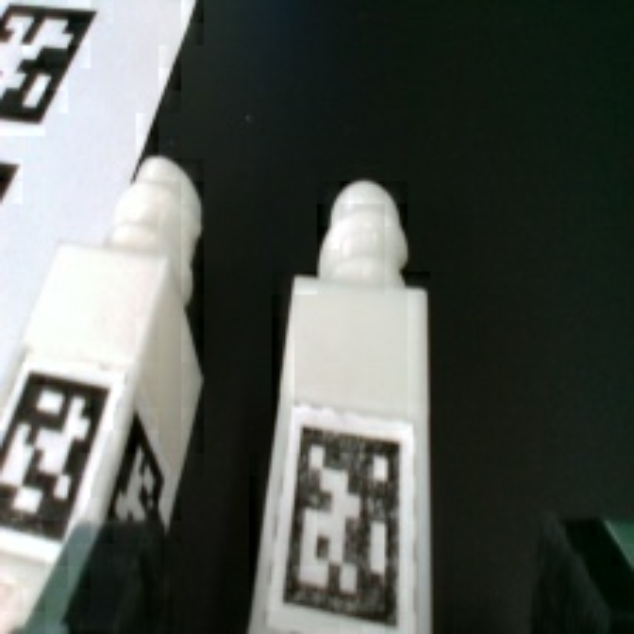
Q: Compare the point at (131, 440) with the point at (584, 29): which one is closer to the camera?
A) the point at (131, 440)
B) the point at (584, 29)
A: A
Q: The point at (561, 199) is how far from the camera?
A) 14.6 cm
B) 6.7 cm
A: A
Q: the camera and the point at (151, 199) more than 7.3 cm apart?
A) Yes
B) No
A: A
